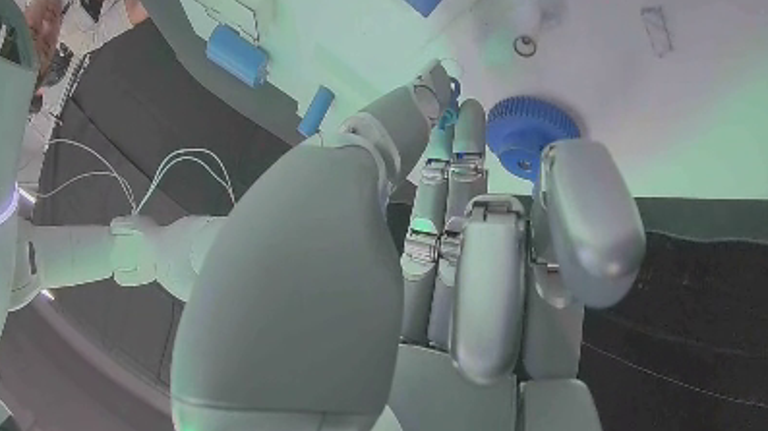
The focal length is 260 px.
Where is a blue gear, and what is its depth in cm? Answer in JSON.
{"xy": [531, 132], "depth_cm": 11.4}
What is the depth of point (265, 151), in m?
1.268
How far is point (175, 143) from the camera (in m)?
1.124
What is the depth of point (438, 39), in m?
0.118
